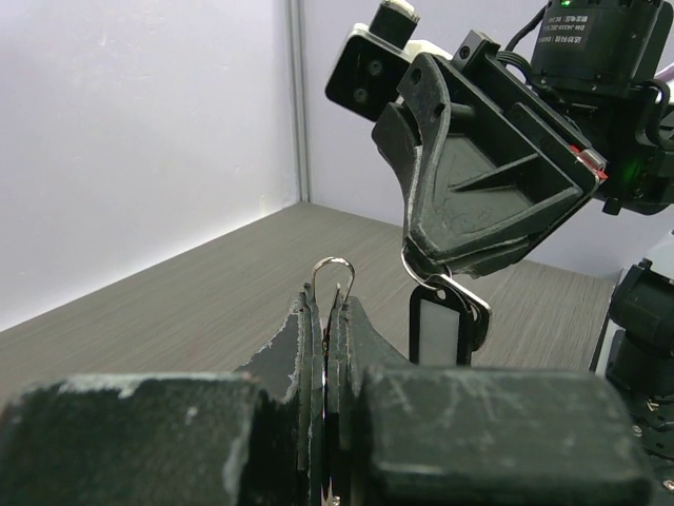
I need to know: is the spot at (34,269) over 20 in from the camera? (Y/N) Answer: Y
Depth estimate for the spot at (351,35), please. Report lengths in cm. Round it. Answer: approx. 22 cm
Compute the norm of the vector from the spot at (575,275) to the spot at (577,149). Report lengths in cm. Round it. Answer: approx. 63 cm
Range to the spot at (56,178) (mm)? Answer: approx. 628 mm
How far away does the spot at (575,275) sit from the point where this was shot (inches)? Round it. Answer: approx. 28 in
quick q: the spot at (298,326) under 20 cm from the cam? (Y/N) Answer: Y
